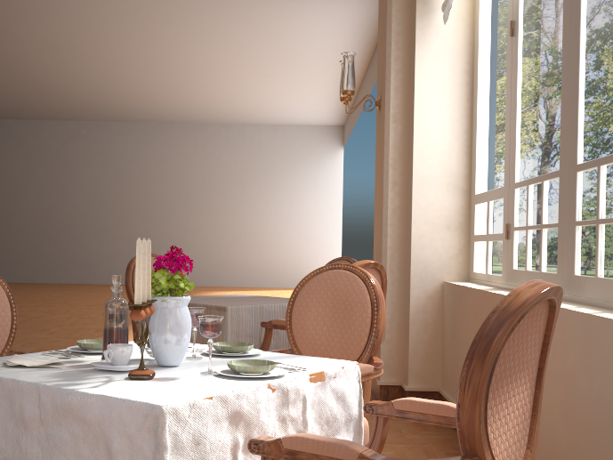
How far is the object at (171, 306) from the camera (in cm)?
198.5
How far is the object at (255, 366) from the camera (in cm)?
188.0
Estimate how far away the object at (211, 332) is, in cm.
186.4
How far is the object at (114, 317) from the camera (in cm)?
201.3
